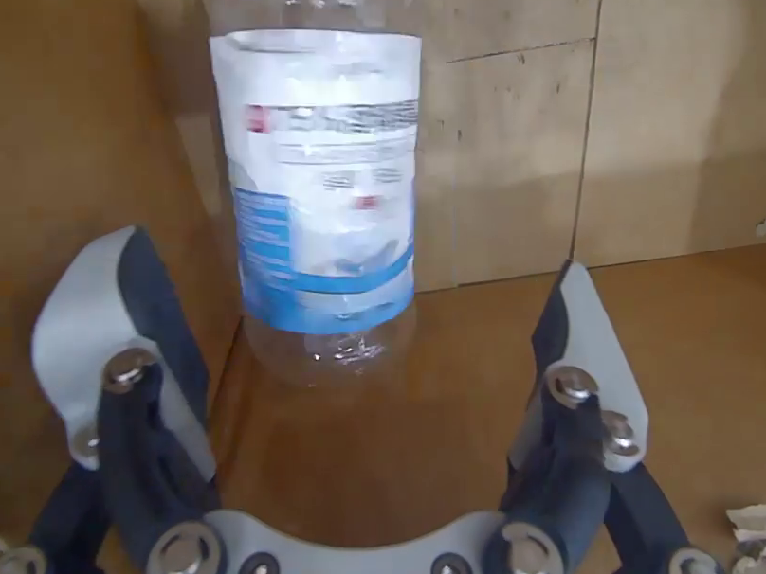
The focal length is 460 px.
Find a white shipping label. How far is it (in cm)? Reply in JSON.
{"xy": [319, 110], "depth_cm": 12.9}
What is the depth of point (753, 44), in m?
0.183
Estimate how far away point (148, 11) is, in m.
0.170
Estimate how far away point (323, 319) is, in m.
0.156
